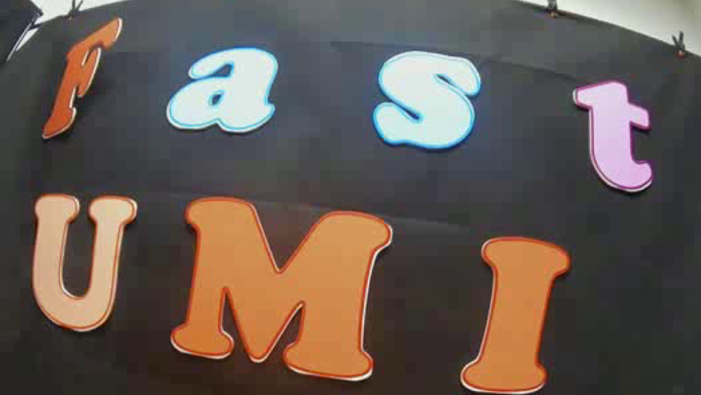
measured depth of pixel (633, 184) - 69.8 centimeters
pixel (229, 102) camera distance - 79.0 centimeters
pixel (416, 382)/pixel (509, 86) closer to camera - Pixel (416, 382)
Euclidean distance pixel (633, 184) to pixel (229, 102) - 78.6 centimeters
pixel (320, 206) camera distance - 70.3 centimeters
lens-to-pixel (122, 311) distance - 66.1 centimeters
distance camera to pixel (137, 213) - 72.3 centimeters
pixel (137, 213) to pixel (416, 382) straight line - 59.3 centimeters
